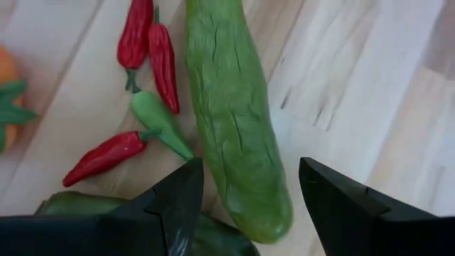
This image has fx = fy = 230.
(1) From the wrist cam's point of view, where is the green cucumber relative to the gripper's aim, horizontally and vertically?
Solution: Left by 1.1 cm / up by 2.5 cm
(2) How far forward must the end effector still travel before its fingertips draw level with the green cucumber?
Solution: 2.0 cm
